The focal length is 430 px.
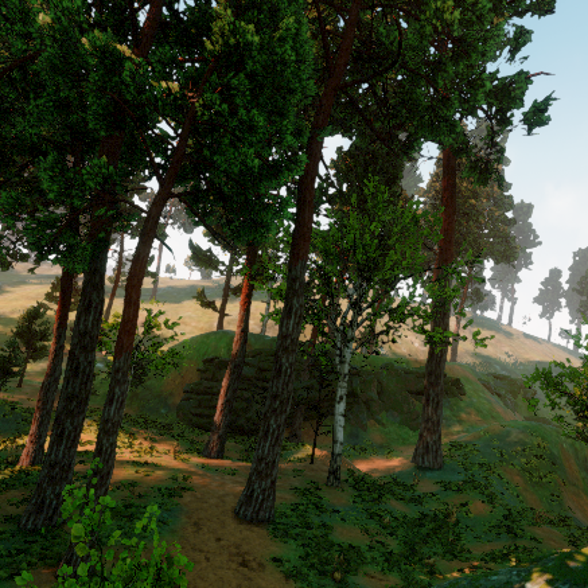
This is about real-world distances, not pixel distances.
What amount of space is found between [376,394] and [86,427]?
25.4 metres

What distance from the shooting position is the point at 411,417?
3991cm

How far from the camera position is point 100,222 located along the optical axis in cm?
1601

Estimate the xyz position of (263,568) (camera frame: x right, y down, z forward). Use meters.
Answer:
(-0.91, 8.67, 13.79)

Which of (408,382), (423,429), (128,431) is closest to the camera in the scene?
(128,431)

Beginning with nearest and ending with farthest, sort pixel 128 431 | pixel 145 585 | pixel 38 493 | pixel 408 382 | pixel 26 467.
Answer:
pixel 145 585, pixel 38 493, pixel 26 467, pixel 128 431, pixel 408 382

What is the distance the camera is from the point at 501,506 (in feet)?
73.5

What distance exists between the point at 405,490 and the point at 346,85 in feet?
74.2

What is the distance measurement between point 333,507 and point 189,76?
762 inches

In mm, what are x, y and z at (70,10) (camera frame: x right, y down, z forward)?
(-7505, -9686, 15581)

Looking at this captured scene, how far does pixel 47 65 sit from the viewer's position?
14.4 m

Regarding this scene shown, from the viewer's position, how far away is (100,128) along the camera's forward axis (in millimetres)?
16400

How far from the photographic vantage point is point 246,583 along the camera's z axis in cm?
1287

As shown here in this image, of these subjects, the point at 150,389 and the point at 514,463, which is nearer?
the point at 514,463

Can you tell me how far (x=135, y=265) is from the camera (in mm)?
14049

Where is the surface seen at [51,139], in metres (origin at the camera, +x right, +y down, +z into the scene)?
(-11.39, -7.39, 21.91)

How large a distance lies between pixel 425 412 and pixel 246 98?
2340 centimetres

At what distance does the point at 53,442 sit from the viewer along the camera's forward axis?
49.3 feet

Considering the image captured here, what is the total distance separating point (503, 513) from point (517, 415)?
35250mm

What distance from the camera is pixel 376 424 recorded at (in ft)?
130

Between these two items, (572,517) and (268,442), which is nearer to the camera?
(268,442)

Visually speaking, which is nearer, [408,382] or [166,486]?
[166,486]

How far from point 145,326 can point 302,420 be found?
15.3 metres
